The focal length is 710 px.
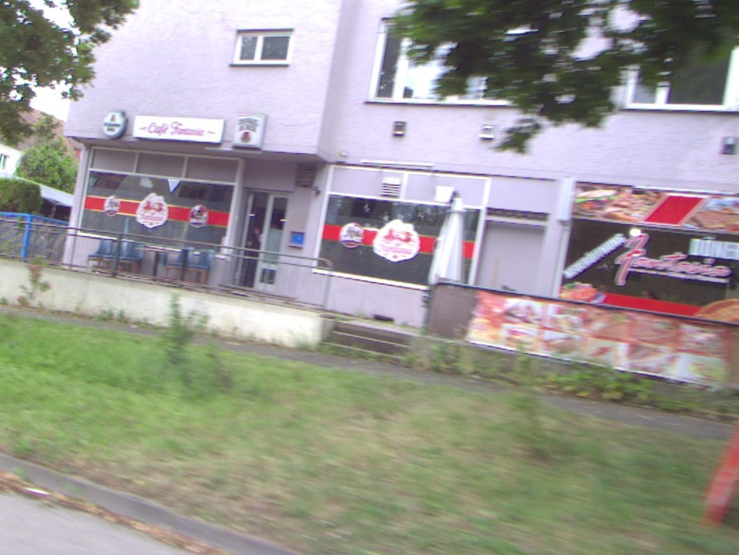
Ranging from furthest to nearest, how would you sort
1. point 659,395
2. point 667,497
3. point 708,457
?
1. point 659,395
2. point 708,457
3. point 667,497

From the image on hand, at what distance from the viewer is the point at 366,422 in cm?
628

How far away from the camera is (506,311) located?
11.0 meters

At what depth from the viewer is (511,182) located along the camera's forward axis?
14592mm

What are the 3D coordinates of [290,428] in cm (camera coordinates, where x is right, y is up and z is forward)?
(-67, -123, 594)

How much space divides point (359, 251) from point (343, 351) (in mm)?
4251

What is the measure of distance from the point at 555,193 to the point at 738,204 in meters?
2.92

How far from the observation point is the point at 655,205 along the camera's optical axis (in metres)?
13.7

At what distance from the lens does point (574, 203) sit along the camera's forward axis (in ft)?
43.6

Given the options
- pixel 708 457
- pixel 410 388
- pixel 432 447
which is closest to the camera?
pixel 432 447

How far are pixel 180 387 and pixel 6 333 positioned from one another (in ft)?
10.3

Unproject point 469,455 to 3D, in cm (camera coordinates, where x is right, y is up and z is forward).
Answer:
(77, -135, 573)

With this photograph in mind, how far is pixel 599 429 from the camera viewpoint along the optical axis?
678cm

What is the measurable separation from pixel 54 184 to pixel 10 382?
2192 centimetres

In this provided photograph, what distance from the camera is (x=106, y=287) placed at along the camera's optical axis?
13314mm

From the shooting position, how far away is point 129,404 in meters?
6.03

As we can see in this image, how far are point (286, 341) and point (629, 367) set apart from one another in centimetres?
514

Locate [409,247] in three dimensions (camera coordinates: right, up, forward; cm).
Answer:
(78, 60, 1509)

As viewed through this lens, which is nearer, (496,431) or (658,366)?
(496,431)

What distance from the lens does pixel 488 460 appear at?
18.6 feet

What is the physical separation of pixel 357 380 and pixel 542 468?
253 centimetres

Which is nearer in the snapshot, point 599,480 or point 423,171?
point 599,480

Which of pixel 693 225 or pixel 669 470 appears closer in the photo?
pixel 669 470
